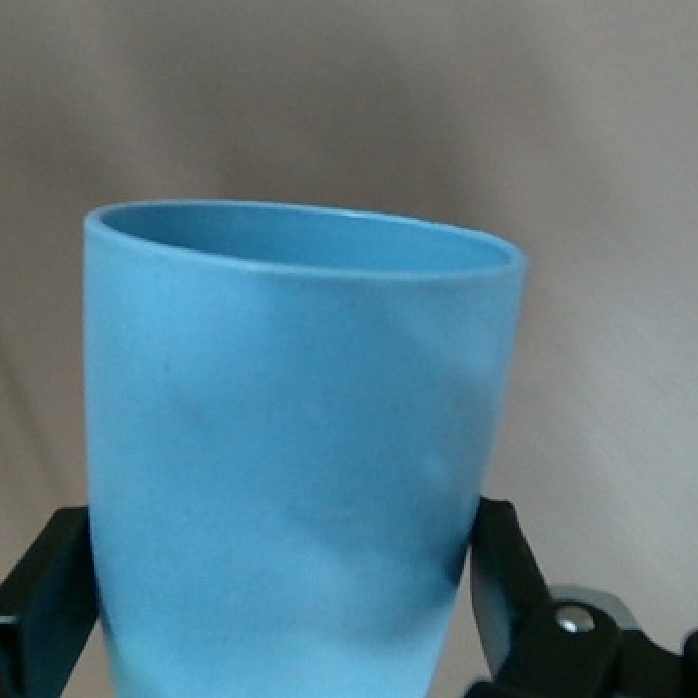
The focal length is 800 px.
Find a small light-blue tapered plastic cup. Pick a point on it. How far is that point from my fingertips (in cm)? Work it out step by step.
Where the fingertips would meet: at (285, 530), depth ≈ 16.4 cm
Small light-blue tapered plastic cup: at (298, 362), depth ≈ 11.5 cm
Ahead = object depth - fingertip depth = 11.5 - 16.4 = -4.9 cm
Right of the fingertips ≈ 0.5 cm
Down from the fingertips ≈ -4.2 cm
Distance = √(ahead² + right² + down²) = √((-4.9)² + 0.5² + (-4.2)²) = 6.5 cm
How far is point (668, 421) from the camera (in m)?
0.25
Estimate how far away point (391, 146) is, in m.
0.26
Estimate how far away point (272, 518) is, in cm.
12.2
